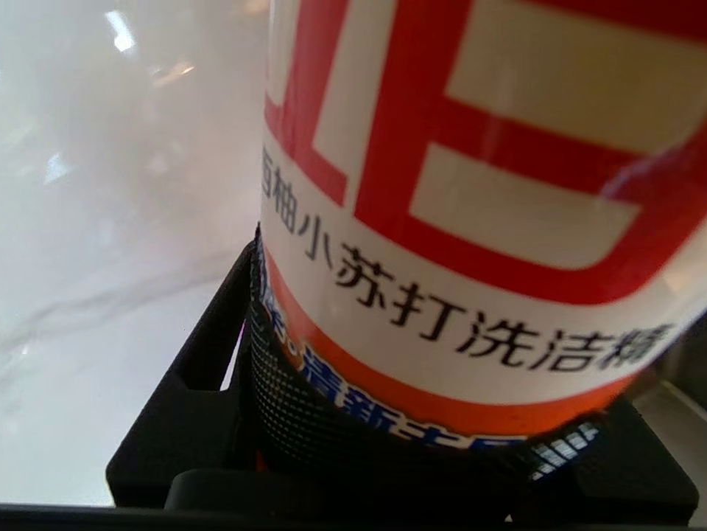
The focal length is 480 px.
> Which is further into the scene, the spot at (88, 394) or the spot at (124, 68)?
The spot at (88, 394) is further.
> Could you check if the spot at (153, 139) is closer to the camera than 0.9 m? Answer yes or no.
yes
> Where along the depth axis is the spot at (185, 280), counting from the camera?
0.434 m or so.
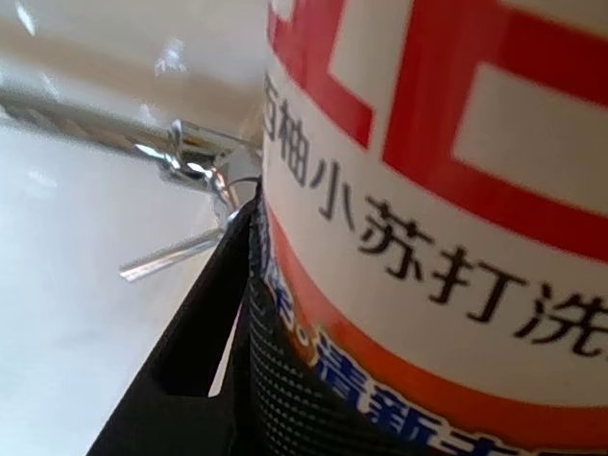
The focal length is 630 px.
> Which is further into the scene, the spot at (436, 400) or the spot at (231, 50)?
The spot at (231, 50) is further.
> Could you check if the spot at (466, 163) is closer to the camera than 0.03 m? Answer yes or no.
no
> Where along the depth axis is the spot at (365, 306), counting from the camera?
0.061 m or so.
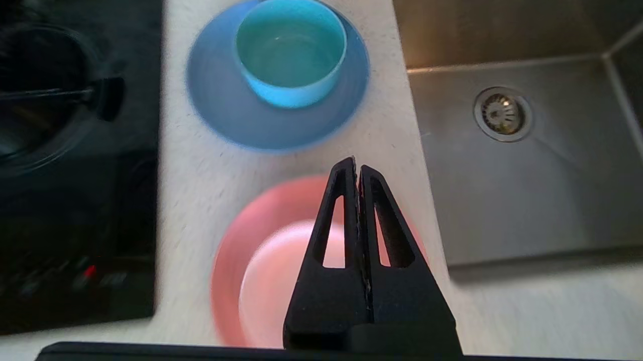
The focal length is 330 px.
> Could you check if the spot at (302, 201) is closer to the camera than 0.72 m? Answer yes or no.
yes
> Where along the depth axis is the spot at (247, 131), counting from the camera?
0.329 m or so.
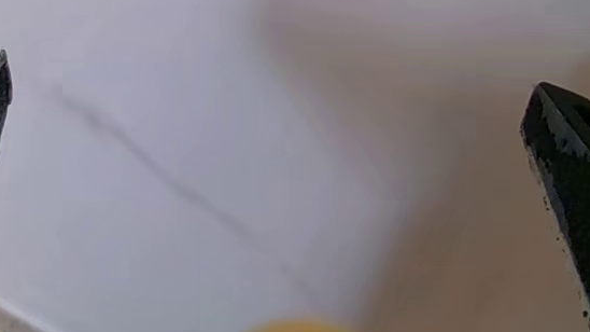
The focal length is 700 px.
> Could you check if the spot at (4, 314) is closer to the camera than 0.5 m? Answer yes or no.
yes
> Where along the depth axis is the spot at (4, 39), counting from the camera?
0.221 m or so.
